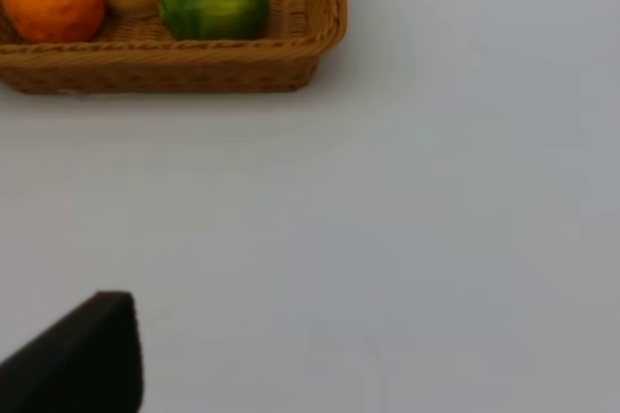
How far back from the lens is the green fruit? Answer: around 20.5 inches
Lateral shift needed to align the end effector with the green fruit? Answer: left 4.7 inches
